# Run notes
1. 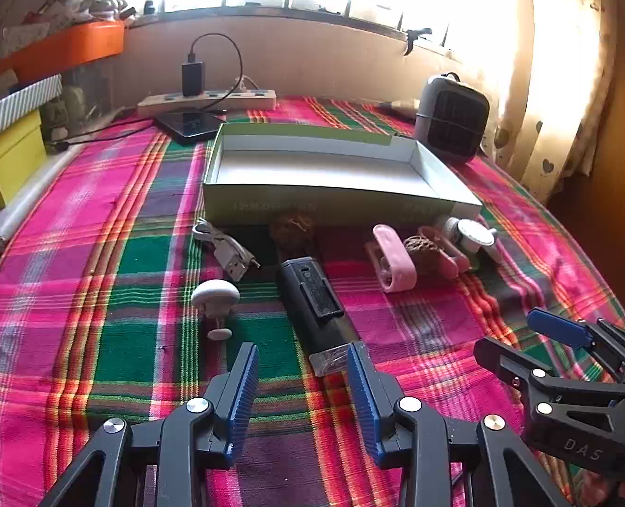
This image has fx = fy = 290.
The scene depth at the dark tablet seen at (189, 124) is 349 mm.
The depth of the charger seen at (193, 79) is 416 mm.
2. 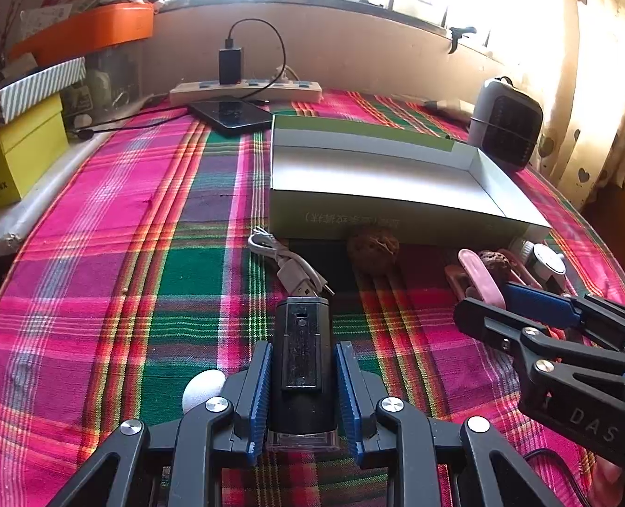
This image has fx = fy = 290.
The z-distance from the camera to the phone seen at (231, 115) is 323 mm.
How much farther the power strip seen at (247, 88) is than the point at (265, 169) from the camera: 160 mm.
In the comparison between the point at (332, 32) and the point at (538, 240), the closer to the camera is the point at (538, 240).
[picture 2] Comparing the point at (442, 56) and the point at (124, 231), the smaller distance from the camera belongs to the point at (124, 231).
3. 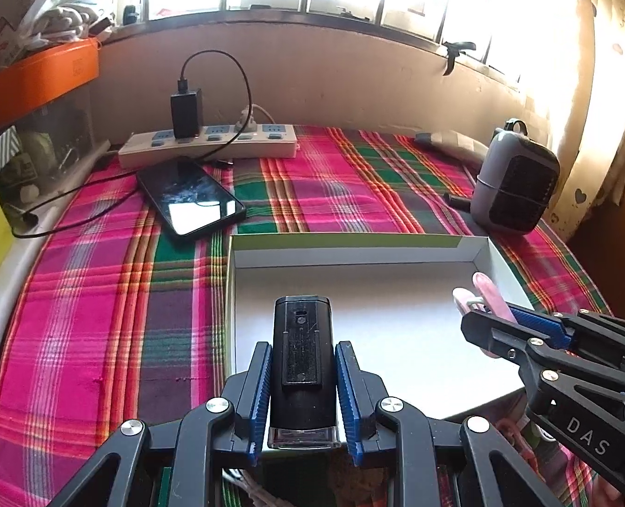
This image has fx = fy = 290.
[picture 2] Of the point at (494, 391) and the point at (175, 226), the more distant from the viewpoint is the point at (175, 226).
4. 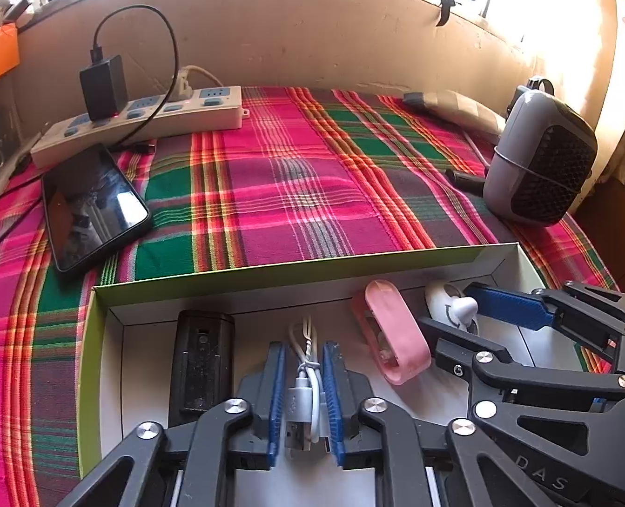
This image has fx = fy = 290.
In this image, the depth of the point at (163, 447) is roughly 56 mm.
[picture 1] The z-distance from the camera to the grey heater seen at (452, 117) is 369 mm.
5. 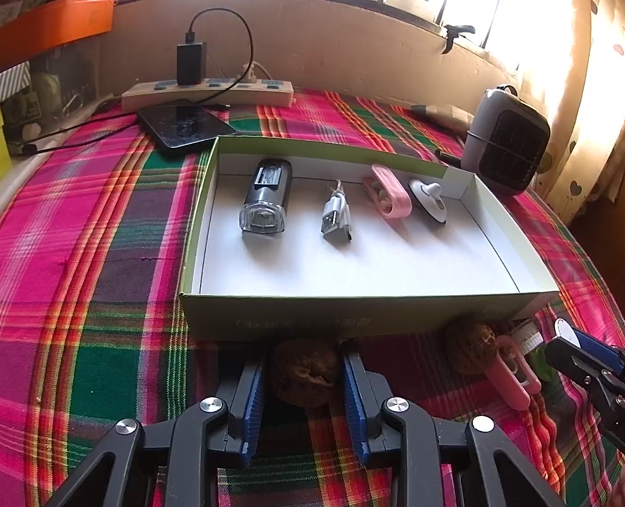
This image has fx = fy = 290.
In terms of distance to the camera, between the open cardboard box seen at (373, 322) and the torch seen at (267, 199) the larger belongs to the torch.
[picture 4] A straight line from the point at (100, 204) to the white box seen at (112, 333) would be 111 mm long.
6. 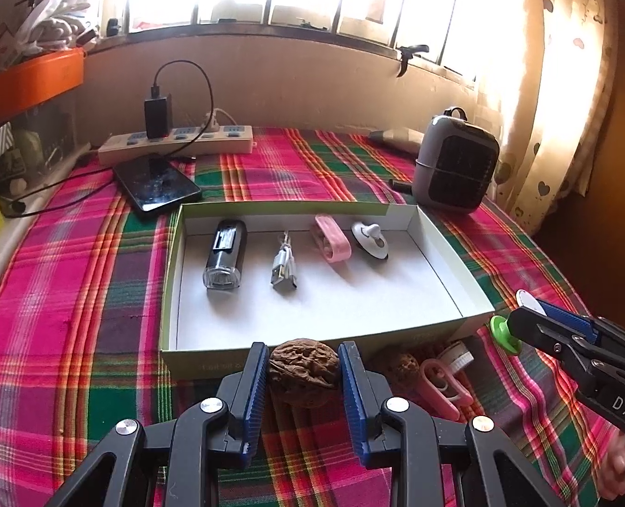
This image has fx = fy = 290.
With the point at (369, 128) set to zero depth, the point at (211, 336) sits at -445 mm.
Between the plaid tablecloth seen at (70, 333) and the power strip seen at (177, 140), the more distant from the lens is the power strip.
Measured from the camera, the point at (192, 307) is 195 mm away.
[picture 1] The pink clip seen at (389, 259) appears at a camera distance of 176 mm.
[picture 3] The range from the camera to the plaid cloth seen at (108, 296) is 188 mm.
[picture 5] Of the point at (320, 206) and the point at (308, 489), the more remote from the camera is the point at (320, 206).
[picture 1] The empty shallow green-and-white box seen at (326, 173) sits 294 mm from the camera.
